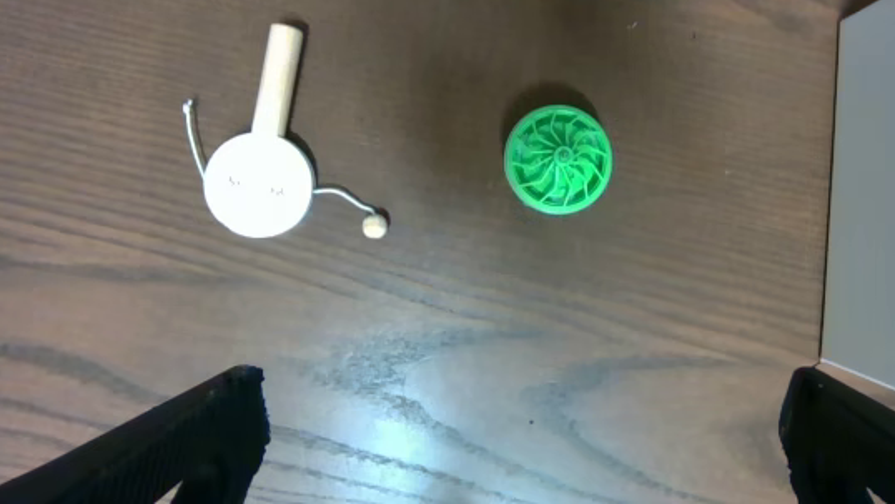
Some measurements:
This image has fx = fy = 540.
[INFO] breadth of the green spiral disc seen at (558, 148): 0.051 meters
